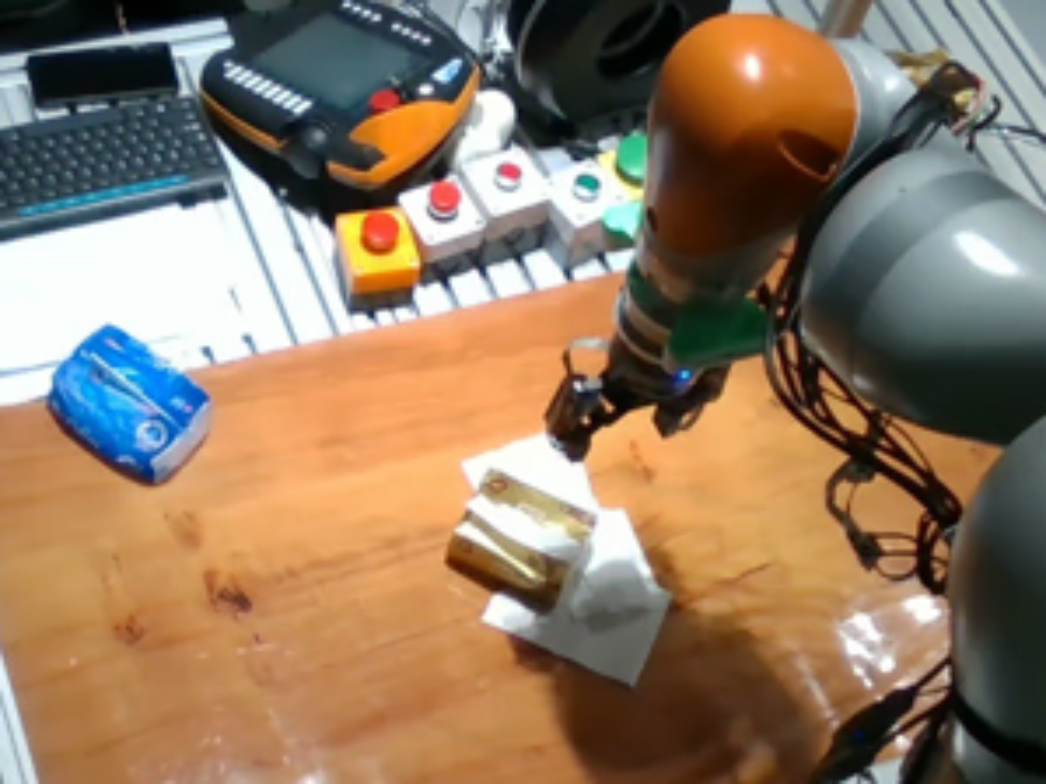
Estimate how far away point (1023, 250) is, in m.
0.820
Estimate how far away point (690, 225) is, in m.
1.031
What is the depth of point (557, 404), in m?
1.267
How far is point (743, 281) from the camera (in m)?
1.082
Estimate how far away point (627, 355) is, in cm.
120.3
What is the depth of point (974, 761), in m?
0.859
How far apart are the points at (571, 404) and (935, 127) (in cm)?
36.1
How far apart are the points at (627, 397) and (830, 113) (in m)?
0.328
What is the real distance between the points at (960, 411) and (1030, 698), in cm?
17.3
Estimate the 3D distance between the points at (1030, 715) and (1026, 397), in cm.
17.4
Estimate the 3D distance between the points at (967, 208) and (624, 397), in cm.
43.3
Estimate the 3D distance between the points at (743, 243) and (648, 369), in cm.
17.6
